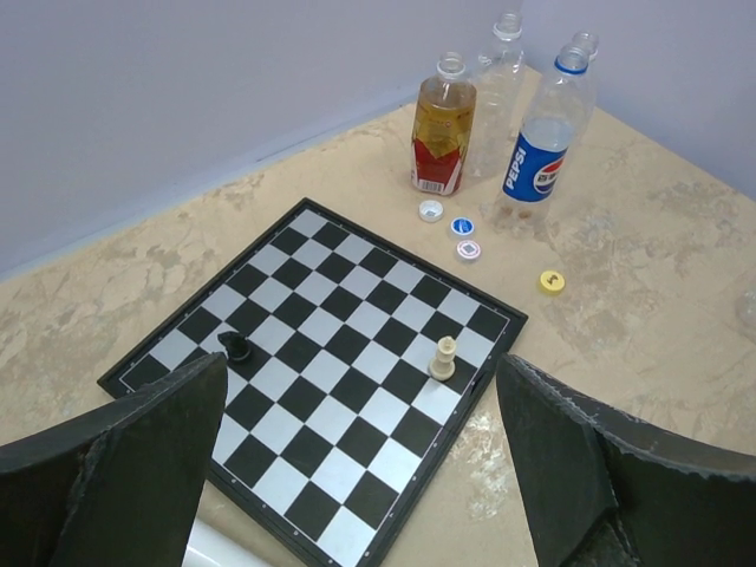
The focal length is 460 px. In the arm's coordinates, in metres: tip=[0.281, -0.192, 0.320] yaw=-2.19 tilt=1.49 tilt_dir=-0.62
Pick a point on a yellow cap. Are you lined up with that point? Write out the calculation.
Yellow cap: pixel (552, 280)
Where the gripper would land, going straight down: (374, 528)
Offset right in the image ≈ 0.207 m
Offset up in the image ≈ 0.264 m
Image right, in the arm's axes = (cos(yaw), sin(yaw)) = (cos(-2.19), sin(-2.19)) = (-0.580, -0.814)
Image up, in the arm's axes = (-sin(yaw), cos(yaw)) = (0.814, -0.580)
Move = offset right × image right + offset up × image up = 0.207 × (-0.580, -0.814) + 0.264 × (0.814, -0.580) = (0.095, -0.322) m
Target = tip + move = (0.281, -0.192) + (0.095, -0.322) = (0.376, -0.514) m
Distance to move = √(0.095² + (-0.322)²) = 0.336 m
Lined up (within 0.02 m)? 0.336 ≥ 0.02, so no
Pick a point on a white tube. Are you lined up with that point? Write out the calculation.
White tube: pixel (208, 548)
Where the gripper would land, going straight down: (374, 528)
Offset right in the image ≈ -0.130 m
Offset up in the image ≈ -0.016 m
Image right, in the arm's axes = (cos(yaw), sin(yaw)) = (cos(-2.19), sin(-2.19)) = (-0.580, -0.814)
Image up, in the arm's axes = (-sin(yaw), cos(yaw)) = (0.814, -0.580)
Move = offset right × image right + offset up × image up = -0.130 × (-0.580, -0.814) + (-0.016) × (0.814, -0.580) = (0.062, 0.115) m
Target = tip + move = (0.281, -0.192) + (0.062, 0.115) = (0.343, -0.077) m
Distance to move = √(0.062² + 0.115²) = 0.131 m
Lined up (within 0.02 m)? 0.131 ≥ 0.02, so no
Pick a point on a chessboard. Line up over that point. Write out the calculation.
Chessboard: pixel (339, 428)
Where the gripper would land, going straight down: (374, 528)
Offset right in the image ≈ -0.033 m
Offset up in the image ≈ 0.084 m
Image right, in the arm's axes = (cos(yaw), sin(yaw)) = (cos(-2.19), sin(-2.19)) = (-0.580, -0.814)
Image up, in the arm's axes = (-sin(yaw), cos(yaw)) = (0.814, -0.580)
Move = offset right × image right + offset up × image up = -0.033 × (-0.580, -0.814) + 0.084 × (0.814, -0.580) = (0.088, -0.022) m
Target = tip + move = (0.281, -0.192) + (0.088, -0.022) = (0.369, -0.214) m
Distance to move = √(0.088² + (-0.022)²) = 0.091 m
Lined up before moving (within 0.02 m)? 0.091 ≥ 0.02, so no
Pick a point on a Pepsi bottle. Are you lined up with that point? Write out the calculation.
Pepsi bottle: pixel (560, 109)
Where the gripper would land, going straight down: (374, 528)
Offset right in the image ≈ 0.184 m
Offset up in the image ≈ 0.345 m
Image right, in the arm's axes = (cos(yaw), sin(yaw)) = (cos(-2.19), sin(-2.19)) = (-0.580, -0.814)
Image up, in the arm's axes = (-sin(yaw), cos(yaw)) = (0.814, -0.580)
Move = offset right × image right + offset up × image up = 0.184 × (-0.580, -0.814) + 0.345 × (0.814, -0.580) = (0.174, -0.350) m
Target = tip + move = (0.281, -0.192) + (0.174, -0.350) = (0.455, -0.542) m
Distance to move = √(0.174² + (-0.350)²) = 0.391 m
Lined up (within 0.02 m)? 0.391 ≥ 0.02, so no
